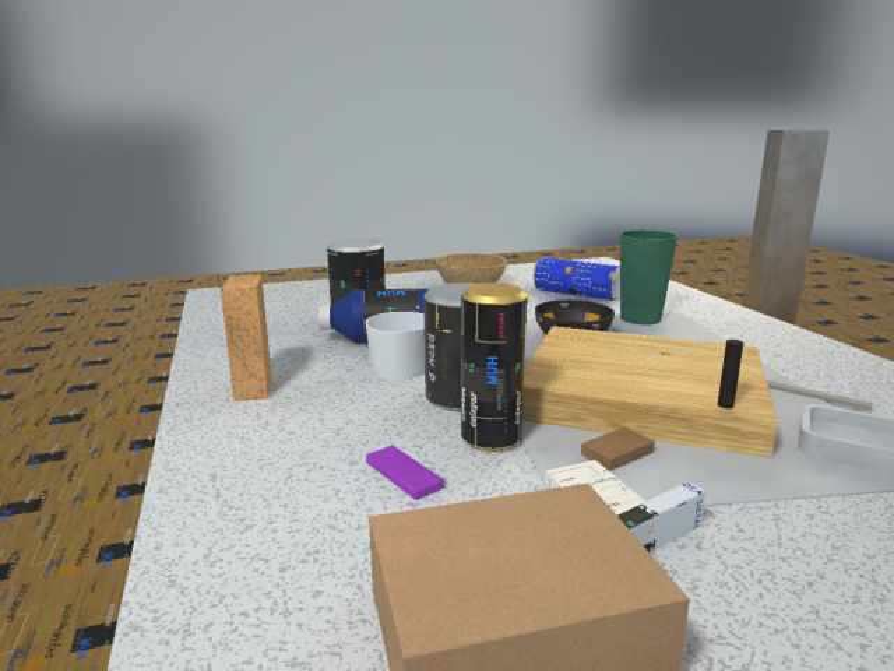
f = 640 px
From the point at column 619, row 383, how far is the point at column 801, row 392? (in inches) 8in
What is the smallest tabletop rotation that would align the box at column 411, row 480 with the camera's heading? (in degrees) 38 deg
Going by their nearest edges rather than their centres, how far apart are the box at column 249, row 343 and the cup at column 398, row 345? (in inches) 4in
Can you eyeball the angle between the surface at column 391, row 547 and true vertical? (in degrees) 90 deg
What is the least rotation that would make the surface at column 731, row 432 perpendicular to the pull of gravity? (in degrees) 90 deg
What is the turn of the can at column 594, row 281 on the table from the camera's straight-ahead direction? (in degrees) 58 deg
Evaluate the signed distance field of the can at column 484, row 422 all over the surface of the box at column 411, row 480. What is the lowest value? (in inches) 2in
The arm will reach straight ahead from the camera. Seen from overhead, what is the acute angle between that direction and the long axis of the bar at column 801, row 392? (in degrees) 52 deg
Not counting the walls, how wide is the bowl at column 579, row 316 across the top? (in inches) 4in
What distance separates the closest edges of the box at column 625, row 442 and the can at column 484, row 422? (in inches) 2in
